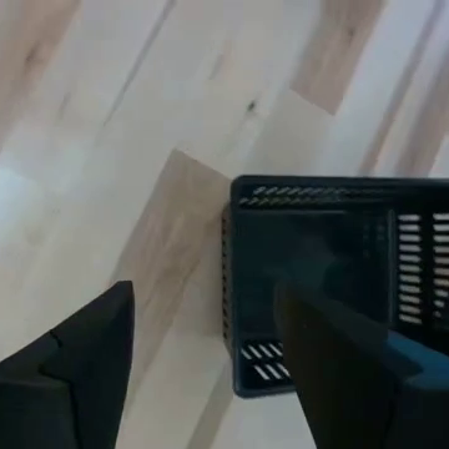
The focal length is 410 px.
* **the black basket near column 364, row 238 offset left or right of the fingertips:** Right by 5.1 inches.
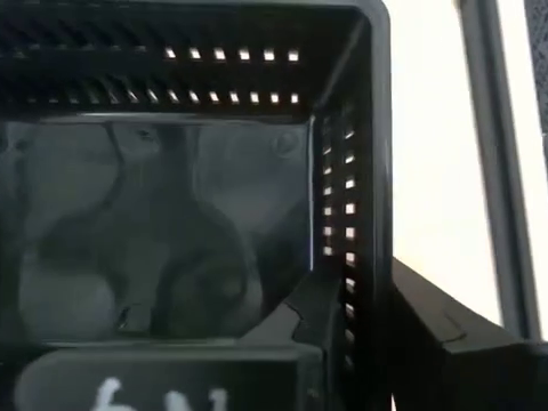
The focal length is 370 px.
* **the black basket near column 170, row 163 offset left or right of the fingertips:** Left by 2.7 inches.
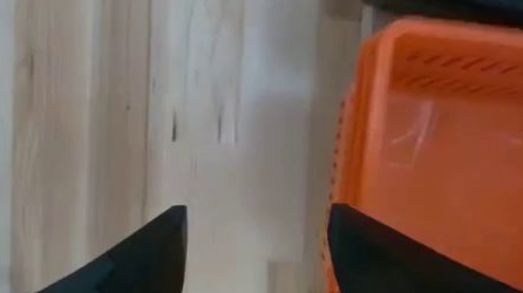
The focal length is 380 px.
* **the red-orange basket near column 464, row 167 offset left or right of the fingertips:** Right by 4.4 inches.
